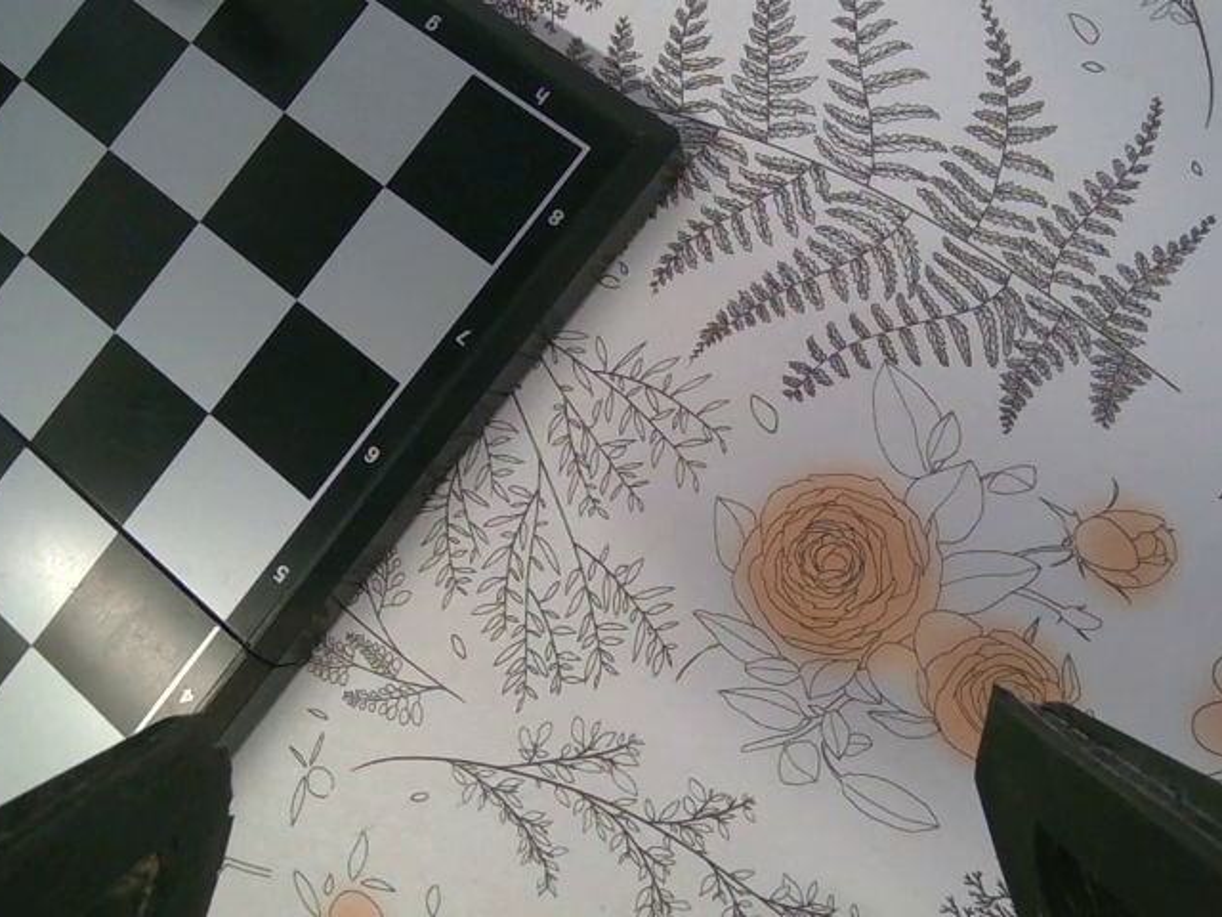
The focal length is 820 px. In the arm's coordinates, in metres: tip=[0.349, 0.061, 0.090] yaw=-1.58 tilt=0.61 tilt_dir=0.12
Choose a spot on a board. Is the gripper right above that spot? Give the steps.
Board: at (203, 230)
Spot straight below the gripper: (661, 684)
Offset right in the image ≈ -0.101 m
Offset up in the image ≈ 0.101 m
Image right, in the arm's axes = (cos(yaw), sin(yaw)) = (cos(-1.58), sin(-1.58)) = (-0.009, -1.000)
Image up, in the arm's axes = (-sin(yaw), cos(yaw)) = (1.000, -0.009)
Move = offset right × image right + offset up × image up = -0.101 × (-0.009, -1.000) + 0.101 × (1.000, -0.009) = (0.102, 0.100) m
Goal = tip + move = (0.349, 0.061) + (0.102, 0.100) = (0.451, 0.161) m
Length of the move = √(0.102² + 0.100²) = 0.143 m
Lined up (within 0.02 m)? 0.143 ≥ 0.02, so no
